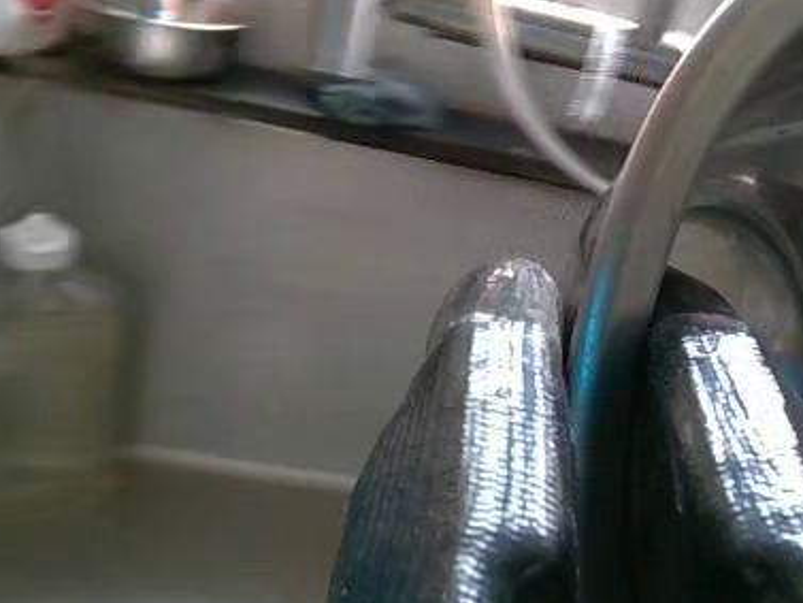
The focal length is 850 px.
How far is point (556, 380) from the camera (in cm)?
7.1
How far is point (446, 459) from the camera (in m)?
0.061
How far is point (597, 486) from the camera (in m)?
0.077
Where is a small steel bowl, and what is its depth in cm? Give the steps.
Pixel: (162, 33)
Edges: (80, 20), (238, 43)
Apparent size = √((238 - 80)² + (43 - 20)²) = 160 px
Physical size ≈ 7.8 cm
Distance from the camera = focal length × physical size / apparent size = 850 × 7.8 / 160 = 41.4 cm
